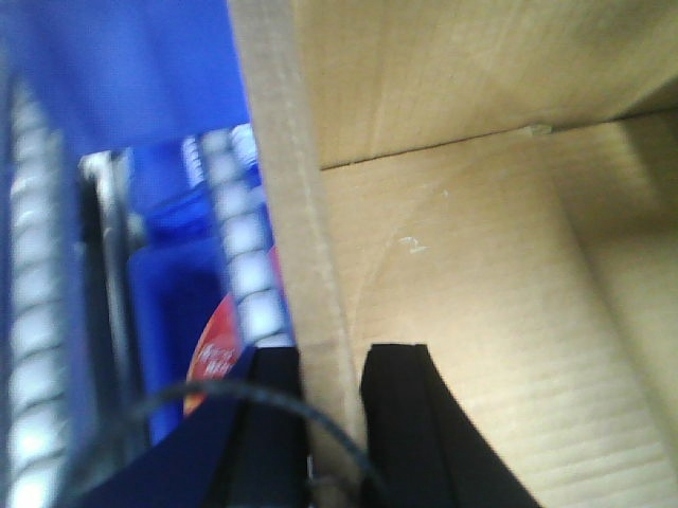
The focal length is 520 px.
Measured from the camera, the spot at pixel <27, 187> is 17.6 inches away.
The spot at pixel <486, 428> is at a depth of 11.0 inches.
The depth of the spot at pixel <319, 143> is 11.8 inches.
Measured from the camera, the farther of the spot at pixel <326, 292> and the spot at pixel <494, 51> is the spot at pixel <494, 51>.
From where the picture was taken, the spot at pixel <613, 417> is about 11.1 inches away.
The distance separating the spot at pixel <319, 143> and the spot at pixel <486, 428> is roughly 7.1 inches.
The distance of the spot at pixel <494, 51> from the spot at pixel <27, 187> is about 15.4 inches.
